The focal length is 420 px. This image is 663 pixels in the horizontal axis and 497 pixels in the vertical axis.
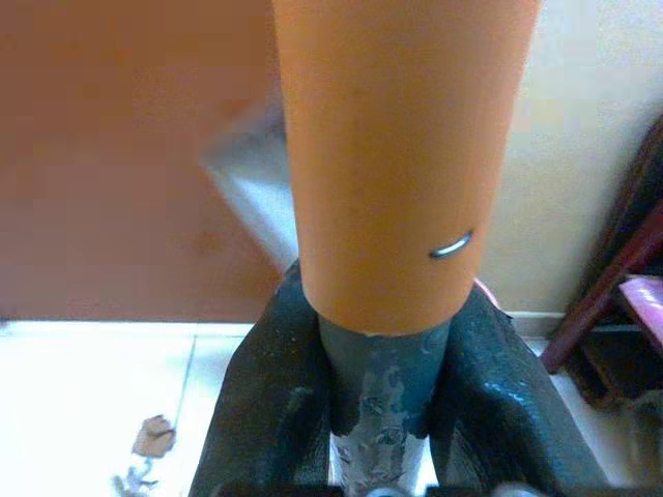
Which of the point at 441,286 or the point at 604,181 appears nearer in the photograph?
the point at 441,286

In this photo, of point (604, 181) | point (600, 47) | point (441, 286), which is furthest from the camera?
point (604, 181)

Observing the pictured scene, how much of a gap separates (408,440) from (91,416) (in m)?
0.902

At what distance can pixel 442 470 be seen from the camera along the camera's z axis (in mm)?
70

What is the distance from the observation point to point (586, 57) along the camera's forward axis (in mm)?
664

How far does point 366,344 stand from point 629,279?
895 millimetres

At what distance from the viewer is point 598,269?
0.857 metres

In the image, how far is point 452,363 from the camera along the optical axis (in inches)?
2.56

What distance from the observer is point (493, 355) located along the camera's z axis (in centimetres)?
6.2

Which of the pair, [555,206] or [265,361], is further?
[555,206]

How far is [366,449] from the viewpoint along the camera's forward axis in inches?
2.98

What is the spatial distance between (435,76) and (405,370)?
4.1 centimetres

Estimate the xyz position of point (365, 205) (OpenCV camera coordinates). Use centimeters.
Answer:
(0.4, -0.6, 6.0)

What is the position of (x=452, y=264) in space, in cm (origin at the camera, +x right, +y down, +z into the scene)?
(1.5, 0.2, 5.7)

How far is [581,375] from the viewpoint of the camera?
3.133 feet

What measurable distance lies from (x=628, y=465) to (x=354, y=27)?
105.5 cm

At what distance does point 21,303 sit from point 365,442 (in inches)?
42.18

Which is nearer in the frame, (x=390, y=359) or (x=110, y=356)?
(x=390, y=359)

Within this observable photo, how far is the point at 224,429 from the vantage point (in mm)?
58

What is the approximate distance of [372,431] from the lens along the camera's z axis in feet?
0.236

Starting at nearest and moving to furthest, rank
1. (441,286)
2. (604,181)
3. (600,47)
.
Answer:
1. (441,286)
2. (600,47)
3. (604,181)

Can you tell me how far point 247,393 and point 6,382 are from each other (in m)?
1.006

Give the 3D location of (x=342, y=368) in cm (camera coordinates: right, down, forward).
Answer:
(0.1, 1.9, 6.6)
